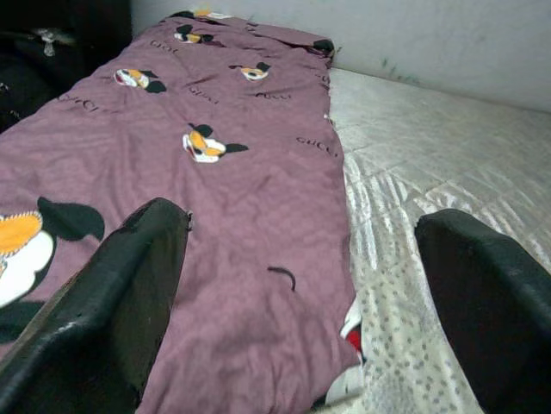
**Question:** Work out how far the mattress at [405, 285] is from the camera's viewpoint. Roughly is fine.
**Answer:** 525 millimeters

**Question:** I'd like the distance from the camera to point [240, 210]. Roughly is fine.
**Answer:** 560 millimeters

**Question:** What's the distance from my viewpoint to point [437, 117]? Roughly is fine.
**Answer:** 1139 millimeters

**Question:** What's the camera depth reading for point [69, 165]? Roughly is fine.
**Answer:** 578 millimeters

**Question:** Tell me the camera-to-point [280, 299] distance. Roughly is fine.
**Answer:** 390 millimeters

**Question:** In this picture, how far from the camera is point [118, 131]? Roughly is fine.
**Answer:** 681 millimeters

